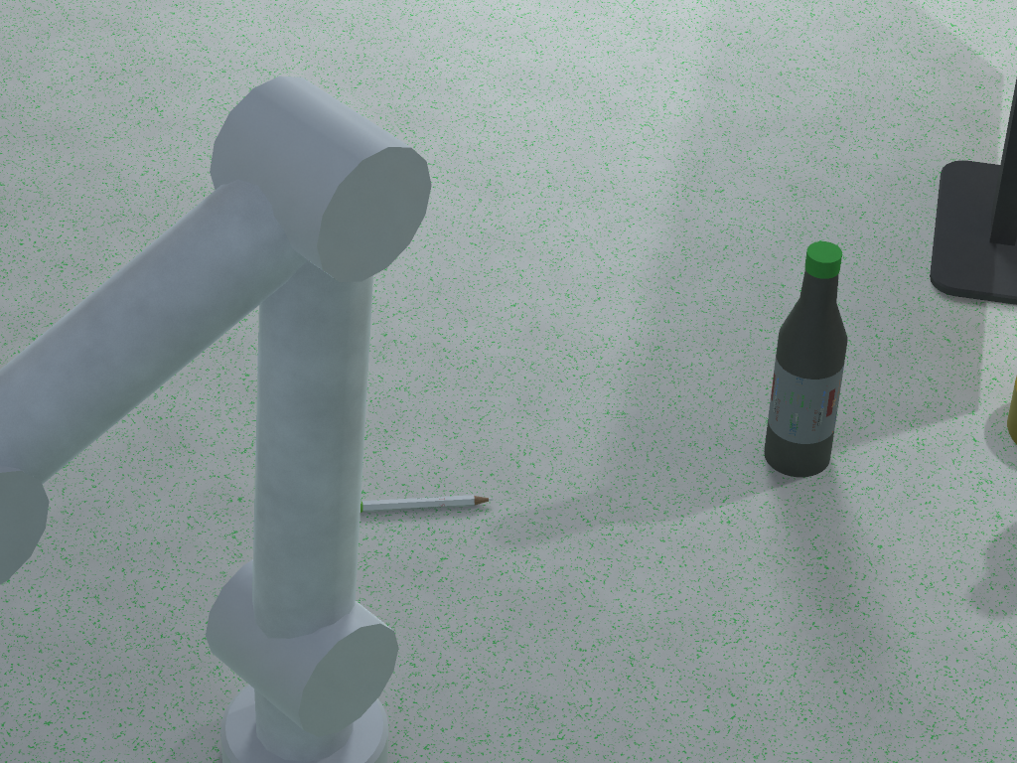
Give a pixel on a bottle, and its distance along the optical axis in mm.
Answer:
(808, 371), 2291 mm

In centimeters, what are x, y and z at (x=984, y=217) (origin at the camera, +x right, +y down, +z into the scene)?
(47.7, -16.5, 265.9)

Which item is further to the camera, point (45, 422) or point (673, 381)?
point (673, 381)

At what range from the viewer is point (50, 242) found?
2.60 metres

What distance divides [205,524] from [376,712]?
29.6cm

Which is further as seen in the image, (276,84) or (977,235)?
(977,235)

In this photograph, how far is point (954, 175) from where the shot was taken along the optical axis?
106.75 inches

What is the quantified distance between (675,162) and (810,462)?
1.590 feet

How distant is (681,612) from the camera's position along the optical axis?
7.342 ft

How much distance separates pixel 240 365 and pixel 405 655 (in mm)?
401

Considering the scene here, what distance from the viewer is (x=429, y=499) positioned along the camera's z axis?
7.614 ft

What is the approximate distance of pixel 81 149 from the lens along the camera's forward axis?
2.72 m

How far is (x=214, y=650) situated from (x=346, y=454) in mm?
246

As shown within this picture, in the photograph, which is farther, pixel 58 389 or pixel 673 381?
pixel 673 381

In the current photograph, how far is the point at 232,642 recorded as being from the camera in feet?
6.56

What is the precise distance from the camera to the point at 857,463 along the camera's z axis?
2.39m

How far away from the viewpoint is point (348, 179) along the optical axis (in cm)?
169.5

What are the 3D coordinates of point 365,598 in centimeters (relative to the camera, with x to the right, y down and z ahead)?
(-12.0, 18.3, 223.9)
